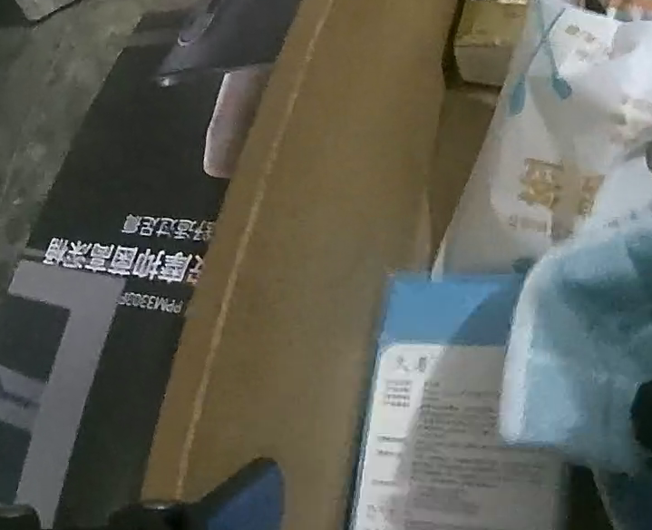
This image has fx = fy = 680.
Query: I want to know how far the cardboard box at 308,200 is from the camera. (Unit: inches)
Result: In this image, the depth of the cardboard box at 308,200 is roughly 7.7 in.
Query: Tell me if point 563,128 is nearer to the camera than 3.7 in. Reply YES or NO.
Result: NO
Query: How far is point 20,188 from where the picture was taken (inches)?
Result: The distance between the lens and point 20,188 is 47.7 in.
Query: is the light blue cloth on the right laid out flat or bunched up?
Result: it's bunched up.
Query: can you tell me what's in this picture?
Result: a close view of a brown cardboard surface with a black printed box on the left, and a blue and white printed item, a white plastic package and a light blue cloth on the right.
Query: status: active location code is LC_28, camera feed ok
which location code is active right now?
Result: the active location code is LC_28.
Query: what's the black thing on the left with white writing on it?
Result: it looks like a printed product box with chinese text on it.
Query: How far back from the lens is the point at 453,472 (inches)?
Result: The depth at the point at 453,472 is 8.4 in.
